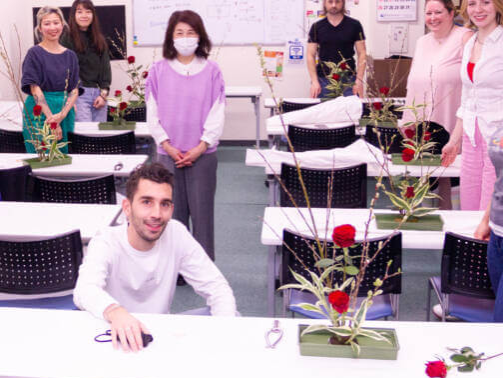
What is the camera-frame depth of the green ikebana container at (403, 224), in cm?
316.2
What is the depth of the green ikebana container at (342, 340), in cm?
199.1
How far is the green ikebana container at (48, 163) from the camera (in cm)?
433.2
